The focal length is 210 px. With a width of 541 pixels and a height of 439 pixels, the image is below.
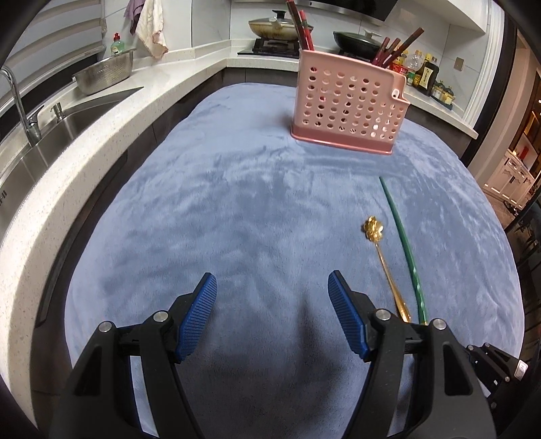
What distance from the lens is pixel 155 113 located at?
319mm

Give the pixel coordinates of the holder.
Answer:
[348,101]

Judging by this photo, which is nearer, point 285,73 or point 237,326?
point 237,326

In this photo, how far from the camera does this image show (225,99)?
415mm

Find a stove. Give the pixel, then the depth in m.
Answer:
(275, 48), 0.762 m

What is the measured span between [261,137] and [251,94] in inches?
9.18

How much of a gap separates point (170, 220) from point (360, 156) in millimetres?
280

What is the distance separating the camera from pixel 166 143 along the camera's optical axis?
0.993 feet

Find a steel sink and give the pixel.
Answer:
(69, 130)

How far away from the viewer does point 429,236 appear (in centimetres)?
20.8

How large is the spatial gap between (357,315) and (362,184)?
0.214 m

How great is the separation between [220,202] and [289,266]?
0.098 meters

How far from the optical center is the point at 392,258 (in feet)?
0.620

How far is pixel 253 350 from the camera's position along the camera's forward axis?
0.437 ft

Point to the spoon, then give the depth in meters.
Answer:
[385, 263], 0.185 meters

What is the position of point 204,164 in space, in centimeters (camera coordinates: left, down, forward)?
(8.6, -7.0, 25.3)

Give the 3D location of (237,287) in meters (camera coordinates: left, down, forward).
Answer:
(0.027, 0.056, 0.163)

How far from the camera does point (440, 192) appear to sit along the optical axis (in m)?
0.260

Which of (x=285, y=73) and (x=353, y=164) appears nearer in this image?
(x=353, y=164)

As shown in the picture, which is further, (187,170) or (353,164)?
(353,164)

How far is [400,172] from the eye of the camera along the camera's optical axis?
279mm
